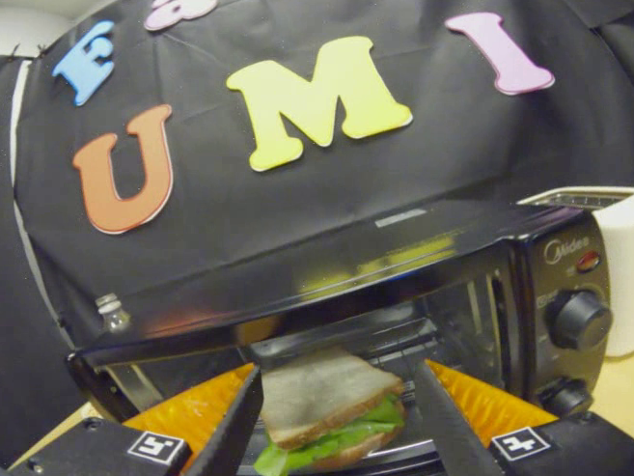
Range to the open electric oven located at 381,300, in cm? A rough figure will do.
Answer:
~14 cm.
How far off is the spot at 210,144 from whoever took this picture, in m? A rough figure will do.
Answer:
~0.62 m.
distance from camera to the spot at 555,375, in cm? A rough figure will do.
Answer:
~12 cm.
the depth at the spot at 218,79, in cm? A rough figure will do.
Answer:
~62 cm.
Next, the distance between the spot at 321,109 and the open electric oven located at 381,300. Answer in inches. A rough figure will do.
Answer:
~22 in.
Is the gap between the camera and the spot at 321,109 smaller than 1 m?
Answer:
Yes.
